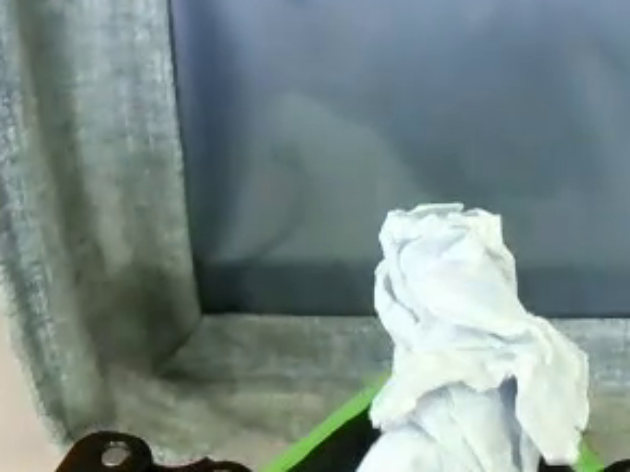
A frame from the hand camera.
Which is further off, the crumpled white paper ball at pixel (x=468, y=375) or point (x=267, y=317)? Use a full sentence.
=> Of the crumpled white paper ball at pixel (x=468, y=375) and point (x=267, y=317), the more remote from the camera is point (x=267, y=317).
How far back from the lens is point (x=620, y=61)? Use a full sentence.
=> The camera sees point (x=620, y=61) at a depth of 23.6cm.
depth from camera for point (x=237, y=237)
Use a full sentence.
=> In camera coordinates, point (x=237, y=237) has a depth of 28.8cm.
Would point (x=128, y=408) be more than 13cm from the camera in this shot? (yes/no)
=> Yes
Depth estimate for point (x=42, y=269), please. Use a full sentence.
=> Looking through the camera, point (x=42, y=269) is about 23.9cm away.
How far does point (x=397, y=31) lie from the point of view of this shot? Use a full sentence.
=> From the lens, point (x=397, y=31) is about 24.7cm away.
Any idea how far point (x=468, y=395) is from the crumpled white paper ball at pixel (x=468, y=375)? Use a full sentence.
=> The 3D distance between point (x=468, y=395) and the crumpled white paper ball at pixel (x=468, y=375) comes to 0.3cm.
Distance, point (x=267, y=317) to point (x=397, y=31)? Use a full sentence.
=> Point (x=267, y=317) and point (x=397, y=31) sit about 11.9cm from each other.
